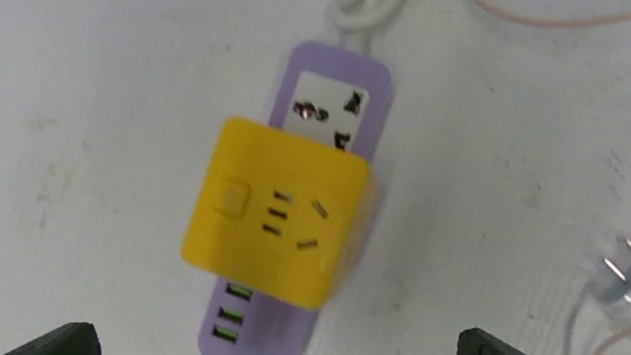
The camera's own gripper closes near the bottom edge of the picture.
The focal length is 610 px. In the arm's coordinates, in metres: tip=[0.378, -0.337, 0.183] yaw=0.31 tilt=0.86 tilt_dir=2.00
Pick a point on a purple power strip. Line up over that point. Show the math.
Purple power strip: at (275, 327)
Spot straight below the gripper: (314, 308)
Gap right in the image ≈ -0.030 m
Gap up in the image ≈ -0.019 m
Image right, in the arm's axes = (cos(yaw), sin(yaw)) = (cos(0.31), sin(0.31)) = (0.952, 0.305)
Image up, in the arm's axes = (-sin(yaw), cos(yaw)) = (-0.305, 0.952)
Move = gap right × image right + gap up × image up = -0.030 × (0.952, 0.305) + (-0.019) × (-0.305, 0.952) = (-0.023, -0.027) m
Target = tip + move = (0.378, -0.337) + (-0.023, -0.027) = (0.355, -0.364) m
Distance to move = √((-0.023)² + (-0.027)²) = 0.035 m
Already lined up (within 0.02 m)? 0.035 ≥ 0.02, so no
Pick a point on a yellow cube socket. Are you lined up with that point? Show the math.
Yellow cube socket: at (280, 217)
Spot straight below the gripper: (314, 308)
Gap right in the image ≈ -0.013 m
Gap up in the image ≈ 0.034 m
Image right, in the arm's axes = (cos(yaw), sin(yaw)) = (cos(0.31), sin(0.31)) = (0.952, 0.305)
Image up, in the arm's axes = (-sin(yaw), cos(yaw)) = (-0.305, 0.952)
Move = gap right × image right + gap up × image up = -0.013 × (0.952, 0.305) + 0.034 × (-0.305, 0.952) = (-0.023, 0.028) m
Target = tip + move = (0.378, -0.337) + (-0.023, 0.028) = (0.355, -0.309) m
Distance to move = √((-0.023)² + 0.028²) = 0.036 m
Lined up (within 0.02 m)? 0.036 ≥ 0.02, so no
